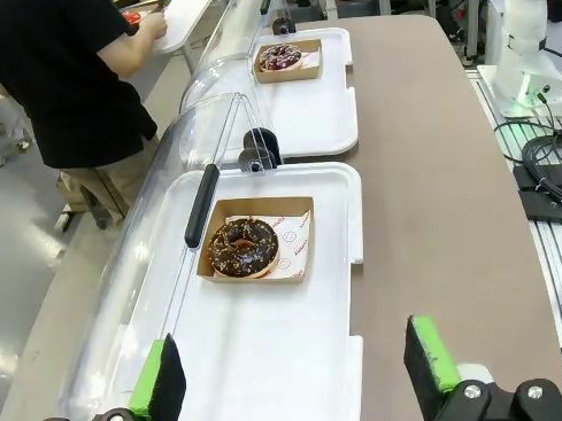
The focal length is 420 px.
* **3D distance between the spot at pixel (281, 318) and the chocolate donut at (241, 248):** 0.11 m
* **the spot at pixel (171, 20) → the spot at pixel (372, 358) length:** 1.28 m
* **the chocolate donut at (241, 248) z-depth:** 0.54 m
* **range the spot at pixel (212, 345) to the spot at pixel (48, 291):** 1.61 m
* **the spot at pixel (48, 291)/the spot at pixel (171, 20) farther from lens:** the spot at pixel (48, 291)
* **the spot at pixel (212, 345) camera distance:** 0.48 m
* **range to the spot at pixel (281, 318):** 0.49 m
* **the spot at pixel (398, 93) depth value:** 0.76 m
